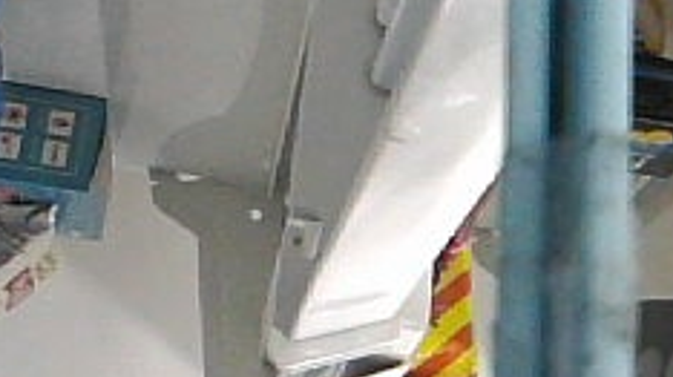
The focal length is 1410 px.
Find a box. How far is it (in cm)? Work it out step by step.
Location: (41, 153)
Edge pixels: (2, 202), (19, 85)
Size in the image = sqrt((19 - 2)**2 + (202 - 85)**2) = 118 px
Actual size ~ 9.4 cm
Distance from the camera = focal length * actual size / size in the image = 1410 * 9.4 / 118 = 112.3 cm
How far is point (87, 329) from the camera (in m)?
1.357
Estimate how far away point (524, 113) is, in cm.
9.7
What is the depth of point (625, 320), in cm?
9.7
